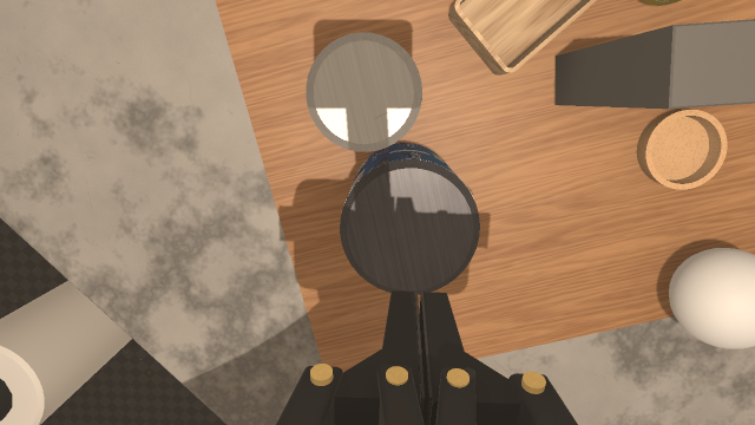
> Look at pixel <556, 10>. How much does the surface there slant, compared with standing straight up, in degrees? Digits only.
90
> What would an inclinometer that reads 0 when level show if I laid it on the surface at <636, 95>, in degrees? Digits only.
90
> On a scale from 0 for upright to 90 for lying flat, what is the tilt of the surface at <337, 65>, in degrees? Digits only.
90
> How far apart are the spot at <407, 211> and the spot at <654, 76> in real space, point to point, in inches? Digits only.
5.0
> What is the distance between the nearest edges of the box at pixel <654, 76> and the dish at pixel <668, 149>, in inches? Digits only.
0.3
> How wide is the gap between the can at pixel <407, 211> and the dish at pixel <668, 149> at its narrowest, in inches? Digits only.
5.1
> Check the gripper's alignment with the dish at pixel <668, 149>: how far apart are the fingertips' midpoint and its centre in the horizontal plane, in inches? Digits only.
7.7
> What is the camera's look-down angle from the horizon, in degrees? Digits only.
78
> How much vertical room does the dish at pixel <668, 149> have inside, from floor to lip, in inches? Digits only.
0.5
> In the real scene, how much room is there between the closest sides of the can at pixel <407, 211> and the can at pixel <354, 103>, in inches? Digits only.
0.4
